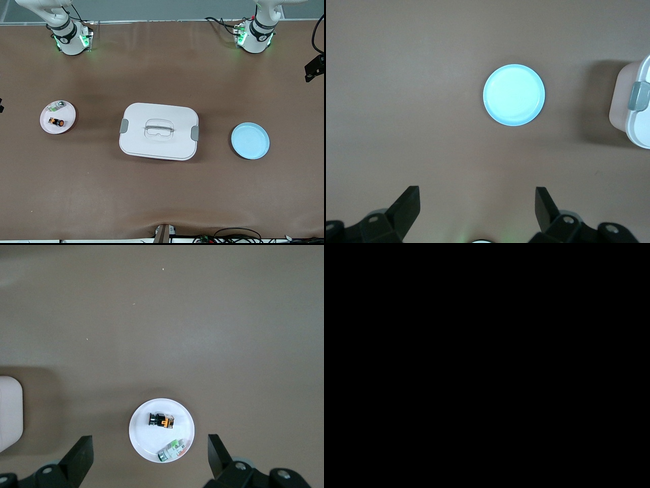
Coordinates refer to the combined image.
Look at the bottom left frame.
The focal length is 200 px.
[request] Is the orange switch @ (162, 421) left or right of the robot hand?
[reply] right
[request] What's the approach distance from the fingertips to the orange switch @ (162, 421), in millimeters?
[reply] approx. 351 mm
